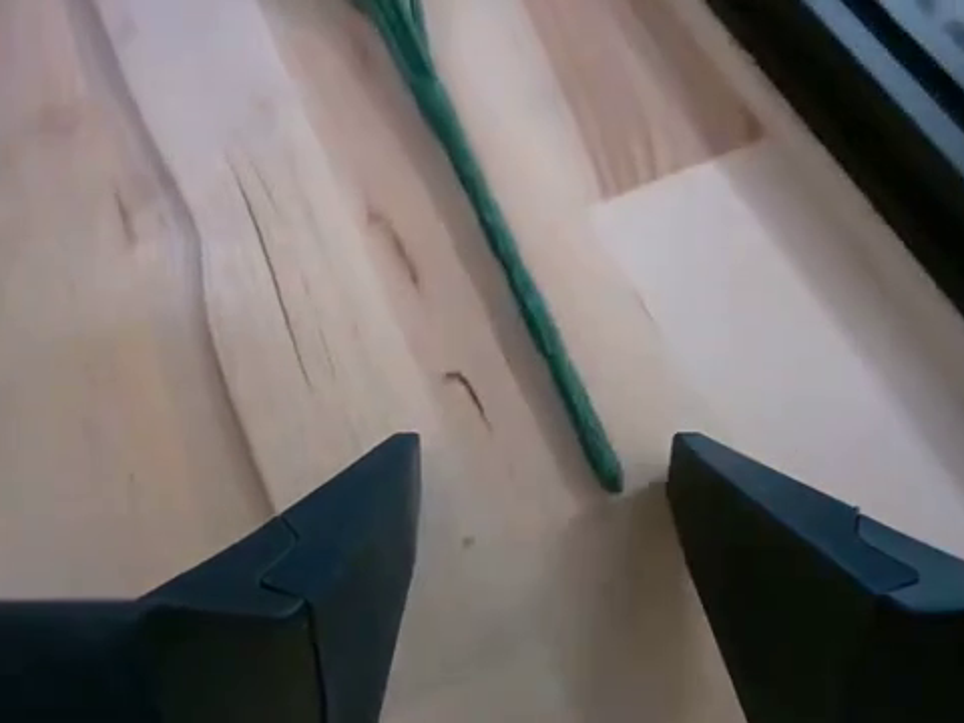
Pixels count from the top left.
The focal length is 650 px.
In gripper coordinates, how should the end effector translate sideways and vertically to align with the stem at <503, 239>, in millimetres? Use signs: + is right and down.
-10, -32
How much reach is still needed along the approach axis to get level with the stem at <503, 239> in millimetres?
33
